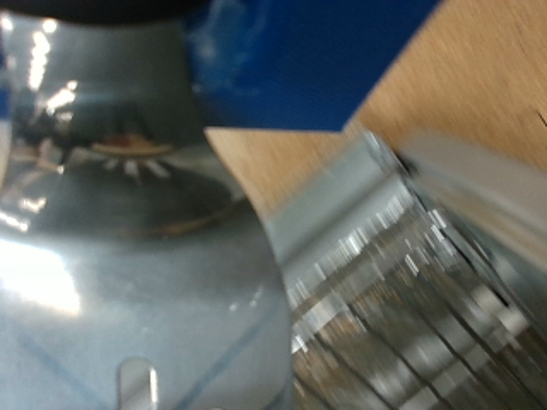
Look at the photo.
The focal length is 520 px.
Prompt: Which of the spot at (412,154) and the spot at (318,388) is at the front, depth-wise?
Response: The spot at (412,154).

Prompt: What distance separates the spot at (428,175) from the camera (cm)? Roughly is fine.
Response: 22 cm.

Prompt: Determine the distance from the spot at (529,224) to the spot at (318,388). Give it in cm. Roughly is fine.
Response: 17 cm.

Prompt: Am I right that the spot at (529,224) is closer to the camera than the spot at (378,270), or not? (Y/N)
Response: Y.

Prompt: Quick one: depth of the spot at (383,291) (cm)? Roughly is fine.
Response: 27 cm.

